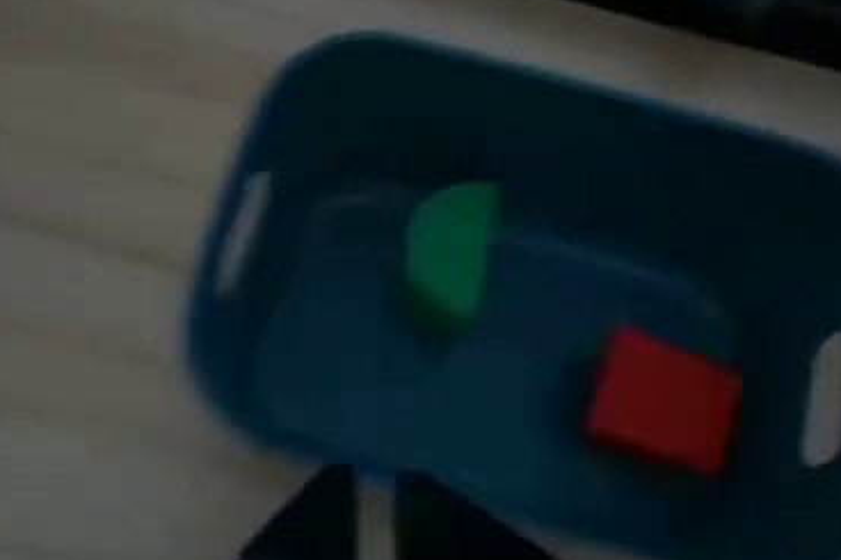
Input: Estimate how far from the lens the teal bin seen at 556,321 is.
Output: 22.0 cm.
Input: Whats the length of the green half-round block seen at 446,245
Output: 3.8 cm.
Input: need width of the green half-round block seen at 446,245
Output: 2.2 cm.
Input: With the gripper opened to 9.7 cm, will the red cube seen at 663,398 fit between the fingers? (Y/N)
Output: Y.
